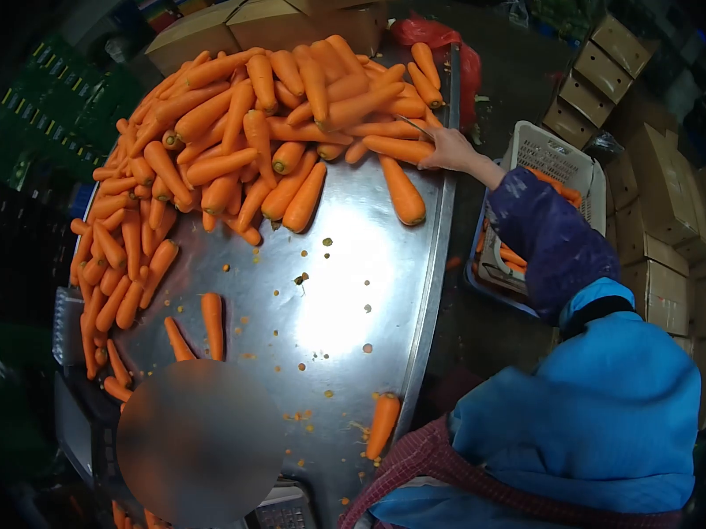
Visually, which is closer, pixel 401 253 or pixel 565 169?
pixel 401 253

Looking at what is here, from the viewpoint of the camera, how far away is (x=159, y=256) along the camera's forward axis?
1.599ft

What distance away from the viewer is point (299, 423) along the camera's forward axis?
42.2cm

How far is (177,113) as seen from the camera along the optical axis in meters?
0.364

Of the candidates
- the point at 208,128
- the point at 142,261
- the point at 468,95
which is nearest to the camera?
the point at 208,128

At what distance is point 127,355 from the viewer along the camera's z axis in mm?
488

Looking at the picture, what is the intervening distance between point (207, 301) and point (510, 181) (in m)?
0.529

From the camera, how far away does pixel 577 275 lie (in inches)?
7.82

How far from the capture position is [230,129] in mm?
393

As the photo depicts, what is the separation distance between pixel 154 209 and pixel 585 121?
61.63 inches

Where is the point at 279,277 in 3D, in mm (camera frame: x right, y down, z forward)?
(-136, 24, 491)

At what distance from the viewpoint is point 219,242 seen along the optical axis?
525mm

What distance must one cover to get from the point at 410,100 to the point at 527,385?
497 mm

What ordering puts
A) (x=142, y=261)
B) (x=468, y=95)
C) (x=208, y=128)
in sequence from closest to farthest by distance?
(x=208, y=128) < (x=142, y=261) < (x=468, y=95)

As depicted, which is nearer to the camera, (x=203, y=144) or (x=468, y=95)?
(x=203, y=144)

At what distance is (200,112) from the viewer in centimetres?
36.4

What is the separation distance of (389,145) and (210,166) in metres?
0.316

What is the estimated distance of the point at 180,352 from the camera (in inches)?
17.78

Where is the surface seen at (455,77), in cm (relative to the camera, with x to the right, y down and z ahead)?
(24.1, -45.0, 50.6)

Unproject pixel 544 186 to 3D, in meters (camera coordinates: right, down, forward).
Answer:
(0.226, -0.094, 0.255)

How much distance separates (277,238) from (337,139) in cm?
21.6

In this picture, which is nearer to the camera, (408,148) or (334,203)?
(408,148)

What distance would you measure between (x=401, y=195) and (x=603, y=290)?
13.70 inches
